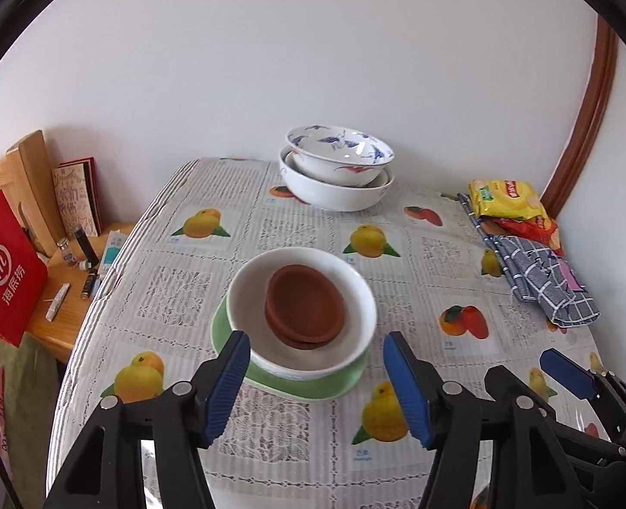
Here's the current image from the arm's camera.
- the fruit-print tablecloth at pixel [408, 271] further from lens than the brown clay bowl at pixel [306, 307]
= yep
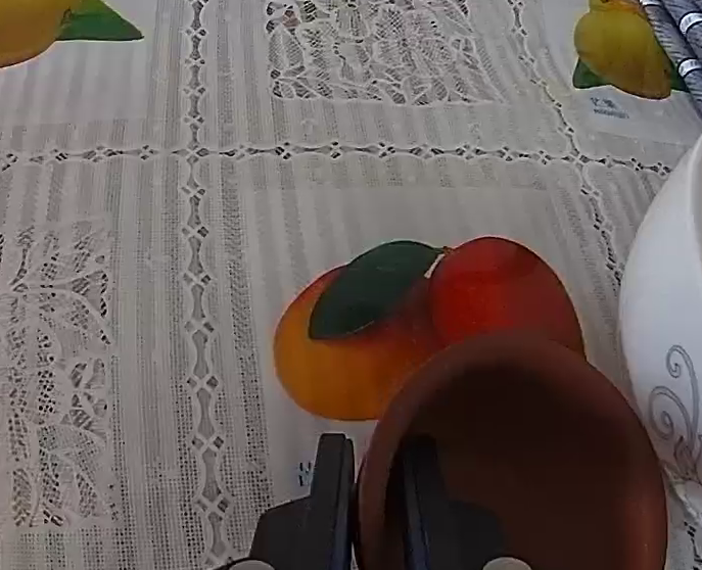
- the brown saucer at pixel [547, 484] further from lens than the point at [672, 81]
= nope
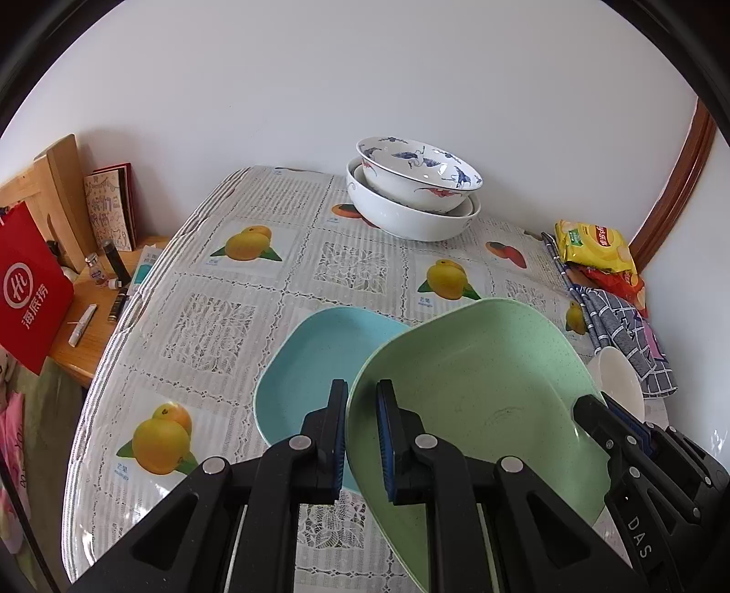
- the point at [358, 417] further from lens than the pale green plate at pixel [479, 388]
= nope
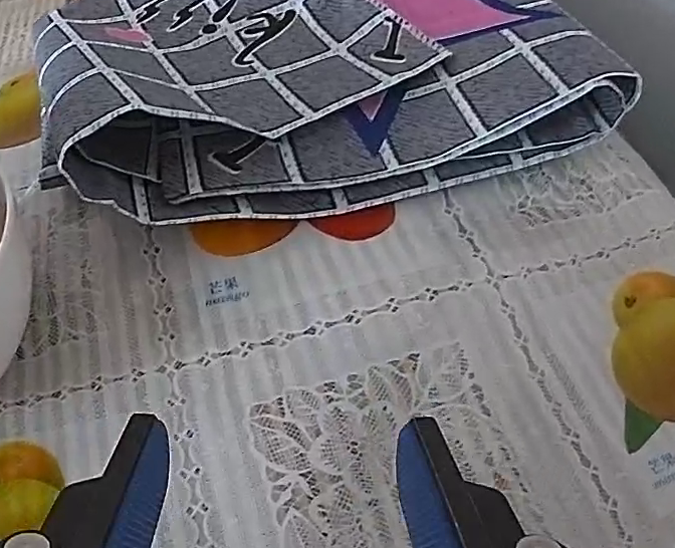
- the point at [123, 234] further from lens than the fruit-print tablecloth at pixel [572, 392]
= yep
